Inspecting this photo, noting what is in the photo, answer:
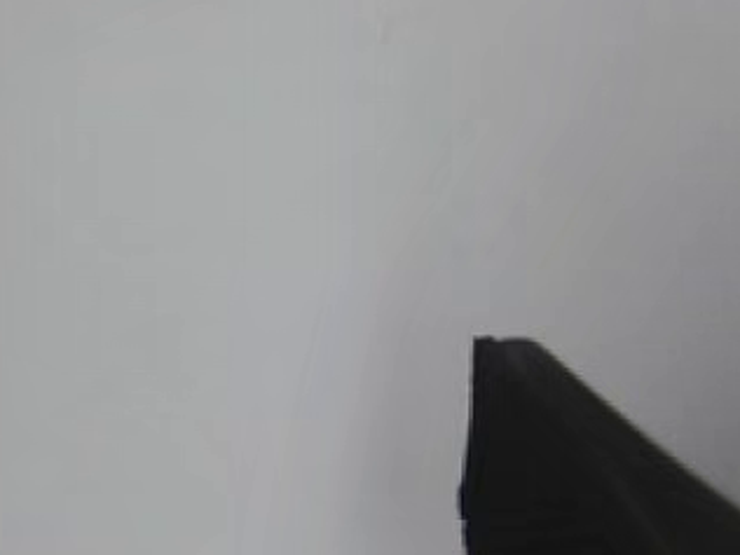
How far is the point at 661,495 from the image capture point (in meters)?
0.092

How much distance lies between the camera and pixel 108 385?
1.154ft

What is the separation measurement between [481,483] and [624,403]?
22.1 cm

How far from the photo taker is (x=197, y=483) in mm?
339

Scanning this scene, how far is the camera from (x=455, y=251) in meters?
0.351

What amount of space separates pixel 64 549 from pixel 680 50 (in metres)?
0.238

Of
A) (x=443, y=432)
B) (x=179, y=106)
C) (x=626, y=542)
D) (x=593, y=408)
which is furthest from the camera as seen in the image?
(x=179, y=106)

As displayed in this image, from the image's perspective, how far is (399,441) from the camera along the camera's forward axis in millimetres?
336

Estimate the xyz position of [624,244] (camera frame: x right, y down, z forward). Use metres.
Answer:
(0.073, -0.010, 0.345)

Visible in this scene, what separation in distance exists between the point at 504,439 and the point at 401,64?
0.276 metres

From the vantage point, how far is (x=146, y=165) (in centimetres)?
37.3

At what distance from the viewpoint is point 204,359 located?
351mm

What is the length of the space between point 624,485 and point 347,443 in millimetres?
248

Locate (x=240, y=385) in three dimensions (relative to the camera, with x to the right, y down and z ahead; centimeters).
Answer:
(-3.9, 3.2, 34.7)

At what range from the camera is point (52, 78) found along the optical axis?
1.272 feet

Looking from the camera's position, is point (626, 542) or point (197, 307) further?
point (197, 307)

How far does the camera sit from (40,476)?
34.6 cm

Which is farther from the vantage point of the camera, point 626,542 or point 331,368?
point 331,368

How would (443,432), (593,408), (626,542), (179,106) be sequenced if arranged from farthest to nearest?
1. (179,106)
2. (443,432)
3. (593,408)
4. (626,542)

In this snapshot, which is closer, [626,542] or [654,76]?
[626,542]

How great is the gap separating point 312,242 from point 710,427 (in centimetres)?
12.3

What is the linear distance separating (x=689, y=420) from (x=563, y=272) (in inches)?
2.05

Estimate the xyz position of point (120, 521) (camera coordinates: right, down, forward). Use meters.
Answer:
(-0.073, 0.072, 0.339)
